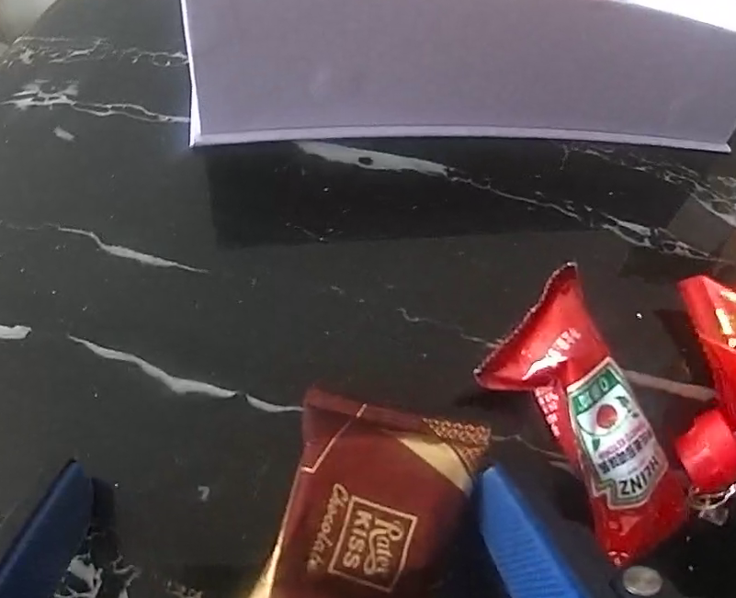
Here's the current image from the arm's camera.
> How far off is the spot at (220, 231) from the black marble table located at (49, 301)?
2.0in
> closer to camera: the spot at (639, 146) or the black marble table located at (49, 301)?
the black marble table located at (49, 301)
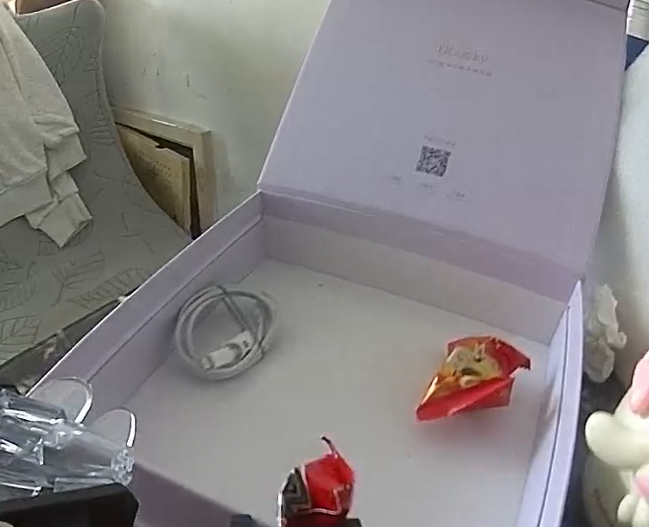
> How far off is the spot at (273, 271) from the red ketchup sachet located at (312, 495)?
11.3in
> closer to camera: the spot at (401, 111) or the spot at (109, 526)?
the spot at (109, 526)
